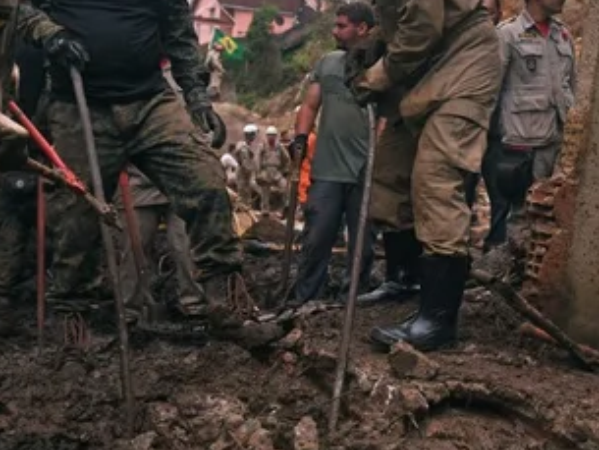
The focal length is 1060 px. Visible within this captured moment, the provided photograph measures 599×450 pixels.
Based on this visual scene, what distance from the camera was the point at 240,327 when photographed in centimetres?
466

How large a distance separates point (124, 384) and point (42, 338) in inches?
48.5

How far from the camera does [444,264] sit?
4.59 m

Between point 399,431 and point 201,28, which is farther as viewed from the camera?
point 201,28

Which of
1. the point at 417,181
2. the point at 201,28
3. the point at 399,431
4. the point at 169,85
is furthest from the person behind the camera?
the point at 201,28

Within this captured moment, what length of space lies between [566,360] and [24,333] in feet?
9.12

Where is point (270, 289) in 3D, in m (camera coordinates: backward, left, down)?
(-6.86, 0.18, 0.40)

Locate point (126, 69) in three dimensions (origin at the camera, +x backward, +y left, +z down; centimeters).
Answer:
(-535, 85, -77)

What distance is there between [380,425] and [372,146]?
5.13 feet

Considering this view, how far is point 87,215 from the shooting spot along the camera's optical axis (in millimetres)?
5584

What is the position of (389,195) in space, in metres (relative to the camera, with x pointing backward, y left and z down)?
(-5.20, -0.44, -0.14)

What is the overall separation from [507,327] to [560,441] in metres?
1.46

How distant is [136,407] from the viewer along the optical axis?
4244mm

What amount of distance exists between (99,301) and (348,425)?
2382mm

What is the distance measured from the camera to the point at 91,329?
18.6 ft

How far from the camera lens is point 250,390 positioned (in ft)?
14.1

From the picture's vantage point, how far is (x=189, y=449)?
392cm

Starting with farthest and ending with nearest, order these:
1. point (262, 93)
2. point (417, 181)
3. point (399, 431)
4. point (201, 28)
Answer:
point (201, 28)
point (262, 93)
point (417, 181)
point (399, 431)

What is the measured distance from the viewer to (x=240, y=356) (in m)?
4.68

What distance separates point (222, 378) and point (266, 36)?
3274 cm

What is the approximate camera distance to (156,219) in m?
6.66

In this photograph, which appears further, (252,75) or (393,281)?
(252,75)
